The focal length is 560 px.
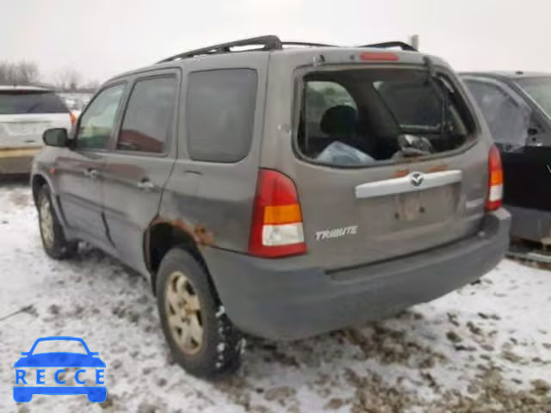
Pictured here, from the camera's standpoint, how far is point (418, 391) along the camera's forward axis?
3.01 m

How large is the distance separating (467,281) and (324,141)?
3.91 feet

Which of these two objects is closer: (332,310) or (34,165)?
(332,310)

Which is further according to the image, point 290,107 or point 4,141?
point 4,141

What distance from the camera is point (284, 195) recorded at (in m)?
2.49

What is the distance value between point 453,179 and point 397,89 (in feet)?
2.74

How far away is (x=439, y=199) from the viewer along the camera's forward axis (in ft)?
9.83

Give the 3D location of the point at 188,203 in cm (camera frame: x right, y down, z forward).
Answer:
(-46, -2, 293)

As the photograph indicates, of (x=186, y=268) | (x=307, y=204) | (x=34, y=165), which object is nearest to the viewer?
(x=307, y=204)

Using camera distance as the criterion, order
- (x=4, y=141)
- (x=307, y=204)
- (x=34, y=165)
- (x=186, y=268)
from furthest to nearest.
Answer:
(x=4, y=141) → (x=34, y=165) → (x=186, y=268) → (x=307, y=204)

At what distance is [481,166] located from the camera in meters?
3.19

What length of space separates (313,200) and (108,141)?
2044 millimetres

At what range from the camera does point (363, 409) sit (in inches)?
112

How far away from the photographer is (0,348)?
3.57 metres

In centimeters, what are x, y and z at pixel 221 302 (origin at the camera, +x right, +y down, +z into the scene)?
(-27, 49, 281)

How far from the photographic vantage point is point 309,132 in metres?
3.33

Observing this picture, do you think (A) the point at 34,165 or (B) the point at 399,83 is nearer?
(B) the point at 399,83

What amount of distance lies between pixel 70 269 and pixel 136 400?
241cm

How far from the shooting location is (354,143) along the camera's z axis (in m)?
3.59

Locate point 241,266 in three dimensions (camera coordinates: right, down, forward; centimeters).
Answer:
(-16, 28, 260)

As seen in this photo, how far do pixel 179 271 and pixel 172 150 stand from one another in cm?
69

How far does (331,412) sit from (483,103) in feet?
12.3

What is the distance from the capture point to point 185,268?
302cm
